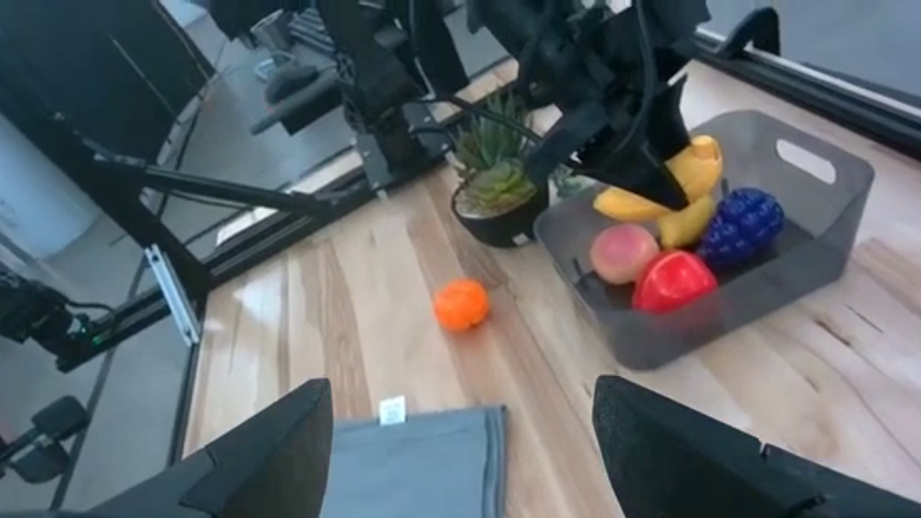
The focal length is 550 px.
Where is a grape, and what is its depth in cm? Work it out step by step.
Position in the image: (739, 226)
Edge pixels: (725, 267), (763, 191)
Span in pixels = √((763 - 725)² + (267 - 191)²) = 85 px
Actual span ≈ 6.1 cm
Depth = focal length × actual span / span in pixels = 550 × 6.1 / 85 = 39.5 cm
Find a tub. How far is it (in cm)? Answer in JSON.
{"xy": [788, 266], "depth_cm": 36.2}
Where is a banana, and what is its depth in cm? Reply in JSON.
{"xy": [692, 167], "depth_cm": 36.5}
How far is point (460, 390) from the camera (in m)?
0.479
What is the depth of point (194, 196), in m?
0.734
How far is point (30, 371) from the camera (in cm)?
297.8
